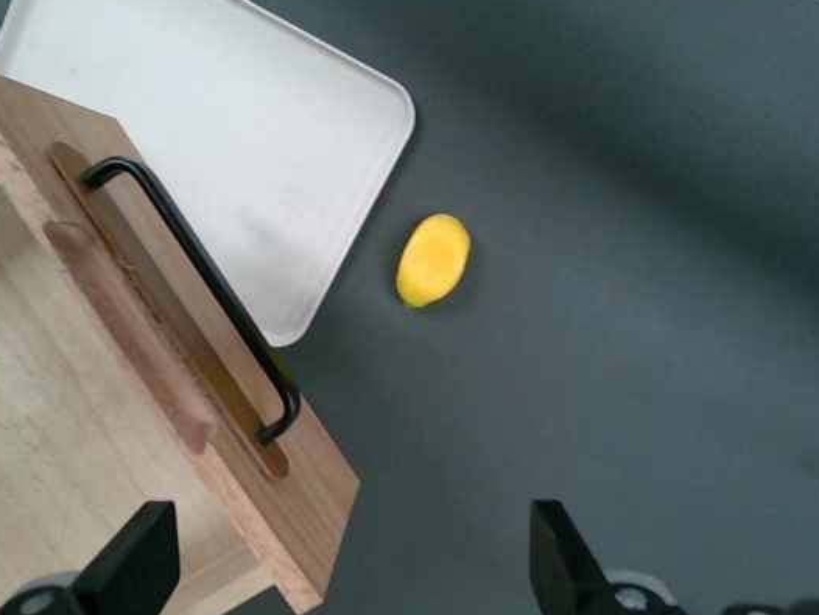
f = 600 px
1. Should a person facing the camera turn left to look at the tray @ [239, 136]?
No
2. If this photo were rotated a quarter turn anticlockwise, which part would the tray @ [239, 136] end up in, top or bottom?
Bottom
